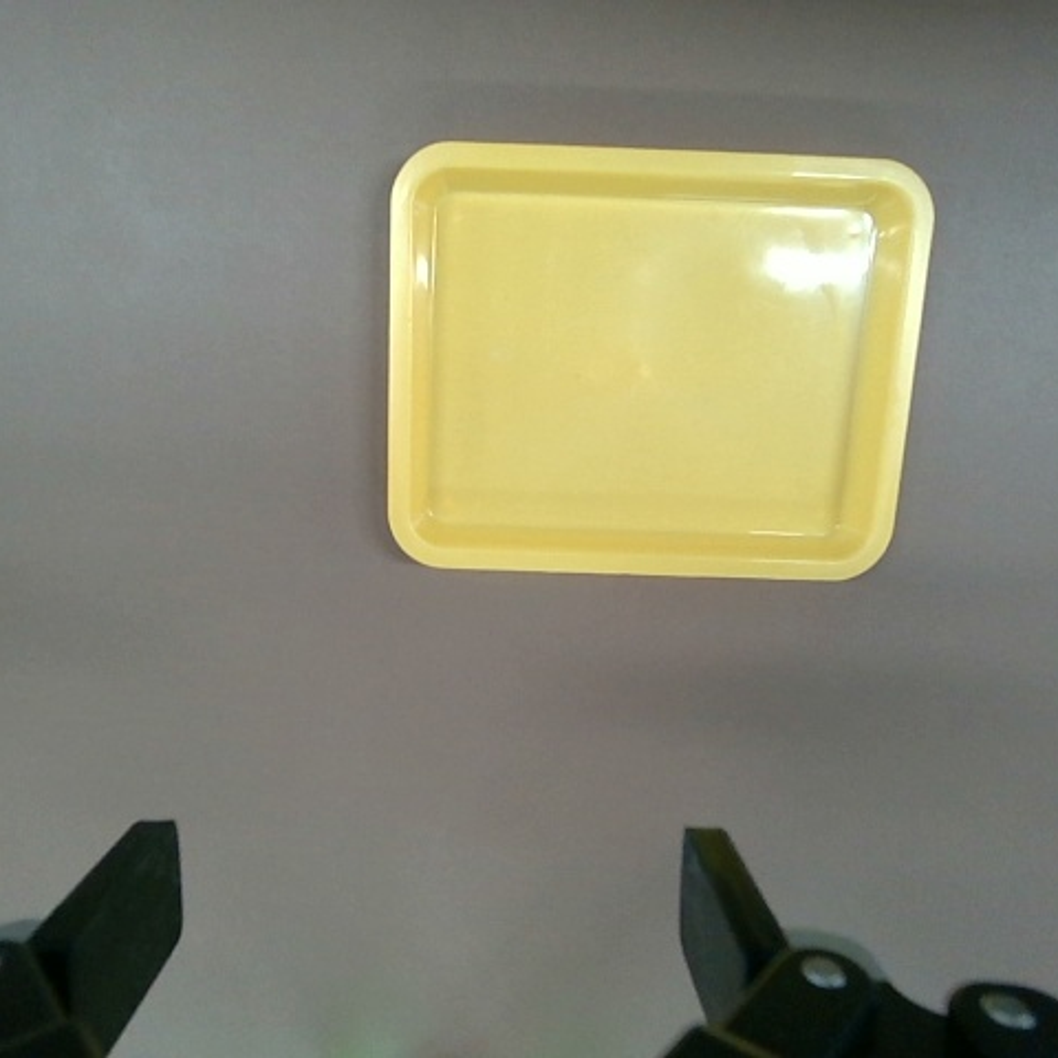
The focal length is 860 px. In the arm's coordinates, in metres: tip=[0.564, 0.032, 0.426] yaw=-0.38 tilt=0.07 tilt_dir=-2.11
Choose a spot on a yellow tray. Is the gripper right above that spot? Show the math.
Yellow tray: at (424, 355)
Where the gripper would land: (479, 502)
Gap right in the picture: about -0.034 m
Gap up in the picture: about 0.099 m
Picture right, in the arm's axes = (cos(yaw), sin(yaw)) = (cos(-0.38), sin(-0.38)) = (0.929, -0.371)
Picture up, in the arm's axes = (-sin(yaw), cos(yaw)) = (0.371, 0.929)
Move = gap right * picture right + gap up * picture up = -0.034 * (0.929, -0.371) + 0.099 * (0.371, 0.929) = (0.005, 0.105) m
New position = tip + move = (0.564, 0.032) + (0.005, 0.105) = (0.569, 0.137) m
Distance to move = sqrt(0.005^2 + 0.105^2) = 0.105 m
Lined up (within 0.02 m)? 0.105 >= 0.02, so no
